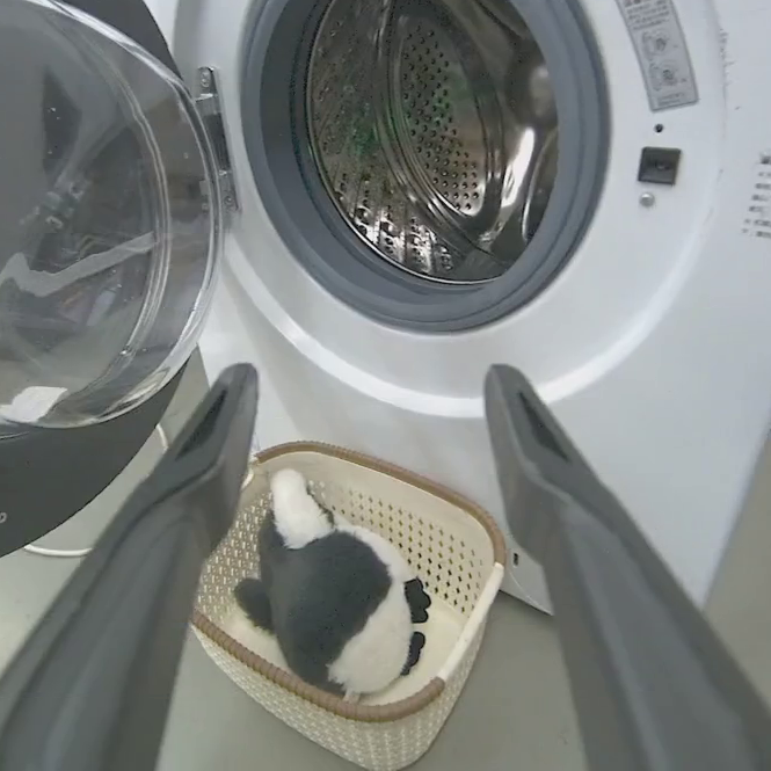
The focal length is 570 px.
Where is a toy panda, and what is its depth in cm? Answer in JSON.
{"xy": [335, 610], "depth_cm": 51.4}
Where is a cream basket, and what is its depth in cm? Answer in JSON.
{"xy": [429, 522], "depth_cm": 59.5}
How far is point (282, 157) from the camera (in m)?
0.566
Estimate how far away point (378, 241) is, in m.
0.623
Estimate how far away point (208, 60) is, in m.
0.544
